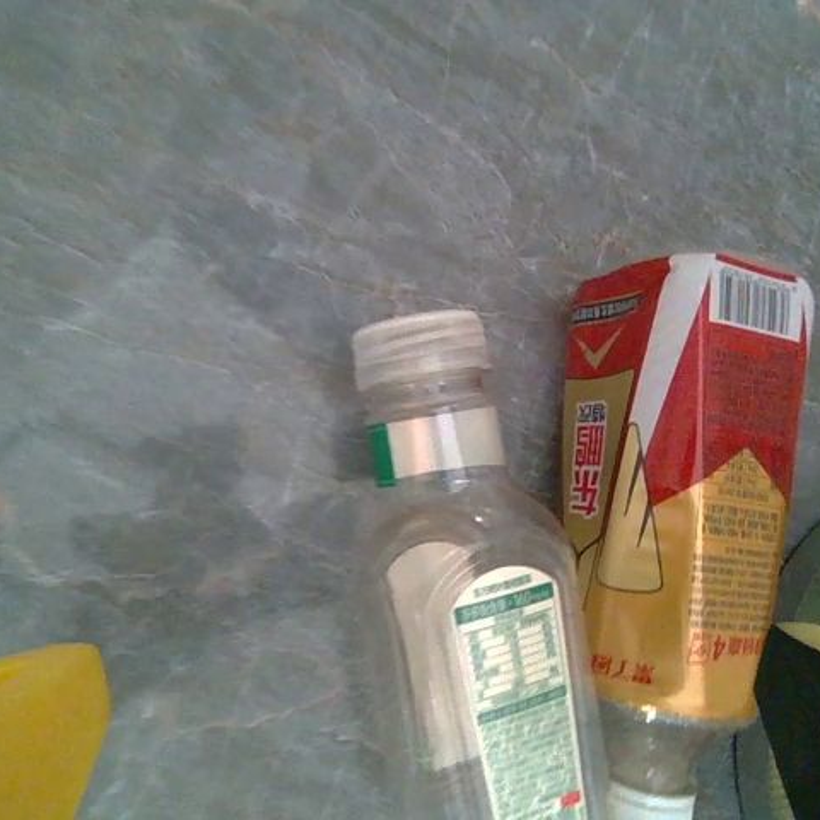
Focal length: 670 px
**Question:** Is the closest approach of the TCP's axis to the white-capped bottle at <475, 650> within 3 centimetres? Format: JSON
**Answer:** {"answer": false}

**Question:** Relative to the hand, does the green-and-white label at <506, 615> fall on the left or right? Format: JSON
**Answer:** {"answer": "right"}

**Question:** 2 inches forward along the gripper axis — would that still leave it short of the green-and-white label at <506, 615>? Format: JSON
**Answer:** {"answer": true}

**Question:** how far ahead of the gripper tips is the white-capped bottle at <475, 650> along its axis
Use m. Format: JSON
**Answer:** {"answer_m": 0.060}

